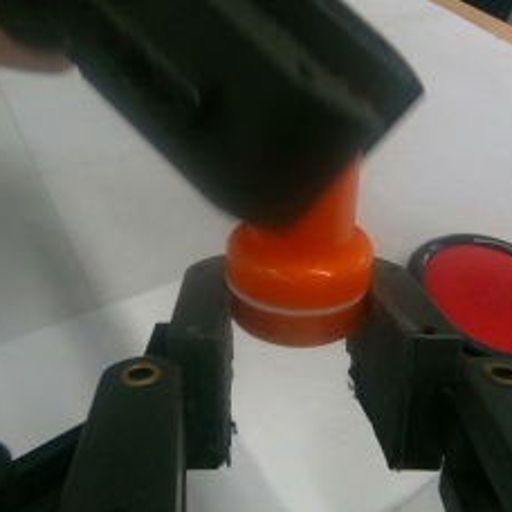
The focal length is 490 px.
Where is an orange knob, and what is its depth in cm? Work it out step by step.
Location: (297, 266)
Endpoints: (228, 267), (371, 248)
Apparent size = sqrt((371 - 228)^2 + (267 - 248)^2) = 144 px
Real size: about 2.5 cm
Depth = focal length * real size / apparent size = 490 * 2.5 / 144 = 8.5 cm
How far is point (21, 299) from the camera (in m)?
0.179
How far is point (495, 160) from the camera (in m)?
0.276
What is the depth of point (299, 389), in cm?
16.6
